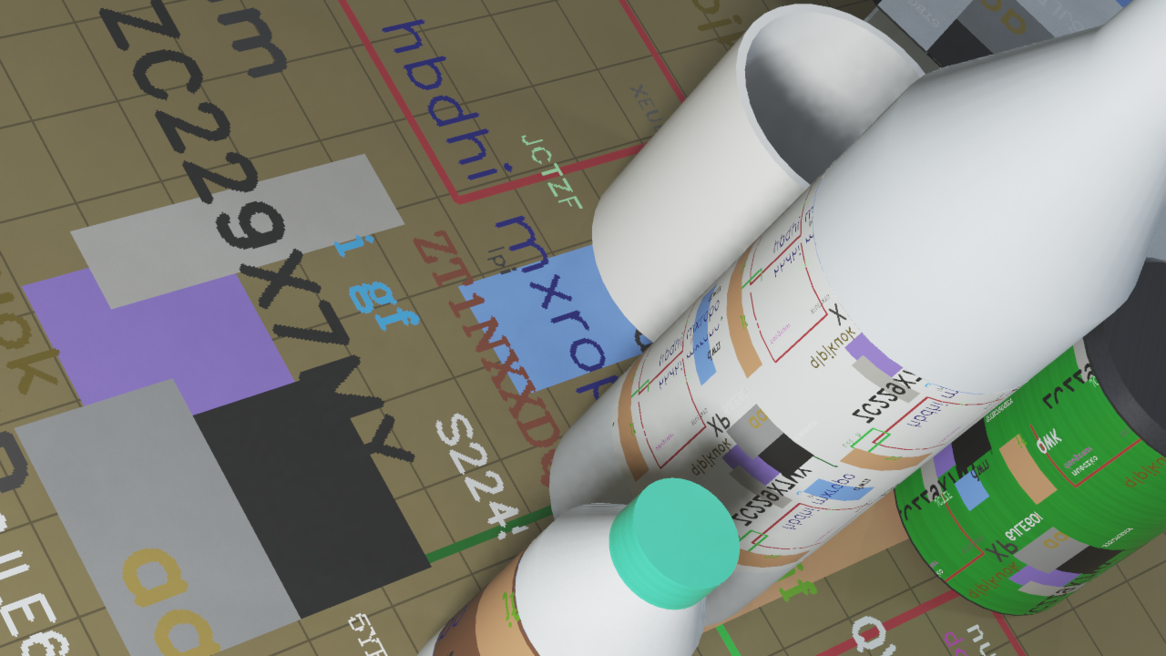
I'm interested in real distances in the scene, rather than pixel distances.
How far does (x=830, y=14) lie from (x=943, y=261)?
0.621 ft

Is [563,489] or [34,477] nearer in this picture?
[34,477]

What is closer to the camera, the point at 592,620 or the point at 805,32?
the point at 592,620

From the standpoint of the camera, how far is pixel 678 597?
622mm

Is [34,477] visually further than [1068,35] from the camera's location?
Yes

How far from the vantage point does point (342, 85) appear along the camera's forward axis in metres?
0.798

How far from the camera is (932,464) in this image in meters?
0.799

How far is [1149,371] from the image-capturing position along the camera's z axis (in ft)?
2.428

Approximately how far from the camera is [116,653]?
664 millimetres

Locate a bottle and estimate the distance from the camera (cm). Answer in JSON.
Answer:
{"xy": [605, 581], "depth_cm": 62.9}

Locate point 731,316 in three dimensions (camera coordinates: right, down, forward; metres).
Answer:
(0.040, -0.003, 0.675)

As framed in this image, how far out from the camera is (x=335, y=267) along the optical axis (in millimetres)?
761

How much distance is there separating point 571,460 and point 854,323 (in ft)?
0.454

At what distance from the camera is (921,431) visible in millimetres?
658

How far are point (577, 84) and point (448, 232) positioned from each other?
8.7 cm

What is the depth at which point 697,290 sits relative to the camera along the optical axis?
782 mm

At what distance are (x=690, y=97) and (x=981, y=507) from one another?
155mm

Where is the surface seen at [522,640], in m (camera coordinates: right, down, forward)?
(-0.015, 0.080, 0.647)
